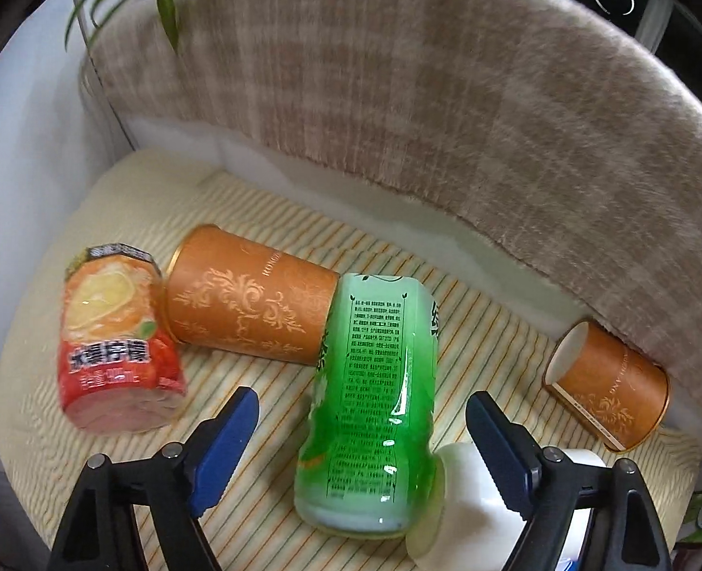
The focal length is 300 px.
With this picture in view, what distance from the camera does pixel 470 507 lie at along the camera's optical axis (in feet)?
0.282

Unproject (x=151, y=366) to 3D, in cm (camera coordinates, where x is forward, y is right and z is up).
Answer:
(11.6, -9.8, -3.7)

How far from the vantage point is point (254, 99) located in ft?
0.527

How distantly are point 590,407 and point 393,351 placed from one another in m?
0.138

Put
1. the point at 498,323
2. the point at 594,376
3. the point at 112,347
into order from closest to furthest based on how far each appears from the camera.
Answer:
the point at 112,347 < the point at 594,376 < the point at 498,323

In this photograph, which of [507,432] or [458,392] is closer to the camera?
[507,432]

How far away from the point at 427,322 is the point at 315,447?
7.8 cm

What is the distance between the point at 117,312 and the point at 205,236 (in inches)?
2.51

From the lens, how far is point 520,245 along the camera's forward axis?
144 mm

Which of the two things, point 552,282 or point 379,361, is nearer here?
point 379,361

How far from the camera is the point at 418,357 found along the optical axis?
129 mm

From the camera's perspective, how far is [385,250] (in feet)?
0.721

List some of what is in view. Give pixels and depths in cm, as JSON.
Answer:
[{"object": "orange paper cup", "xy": [251, 305], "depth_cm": 13.9}, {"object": "white cup", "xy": [463, 508], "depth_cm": 8.7}, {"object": "plaid-covered ledge", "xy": [454, 117], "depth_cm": 11.2}, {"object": "green cup", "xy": [372, 407], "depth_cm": 11.4}, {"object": "red-and-orange cup", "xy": [117, 344], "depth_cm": 10.8}]

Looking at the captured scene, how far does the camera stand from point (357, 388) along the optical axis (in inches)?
4.67

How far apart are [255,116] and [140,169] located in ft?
0.717

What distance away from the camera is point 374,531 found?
87 millimetres

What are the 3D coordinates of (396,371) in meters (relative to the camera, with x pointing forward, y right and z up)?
(0.122, 0.019, -0.037)

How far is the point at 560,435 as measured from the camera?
15.5 cm
